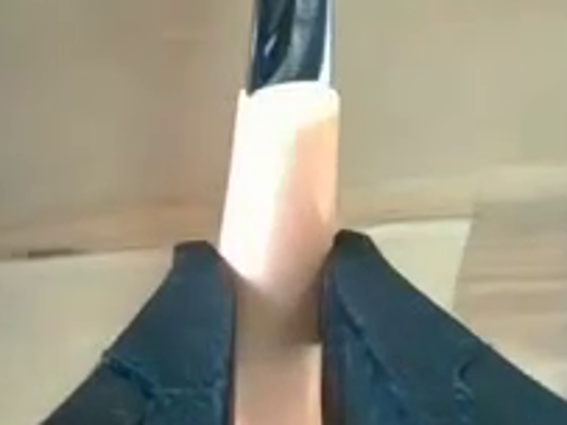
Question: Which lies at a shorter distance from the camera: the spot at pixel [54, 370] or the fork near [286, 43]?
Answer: the fork near [286, 43]

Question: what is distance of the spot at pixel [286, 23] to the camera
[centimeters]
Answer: 9.4 cm

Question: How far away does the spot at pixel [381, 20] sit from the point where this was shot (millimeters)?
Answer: 124 mm

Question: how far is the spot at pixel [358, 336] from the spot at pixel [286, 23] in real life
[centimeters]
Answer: 3.3 cm

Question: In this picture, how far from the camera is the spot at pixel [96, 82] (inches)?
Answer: 4.5 in

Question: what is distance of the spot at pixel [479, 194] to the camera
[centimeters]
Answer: 14.8 cm

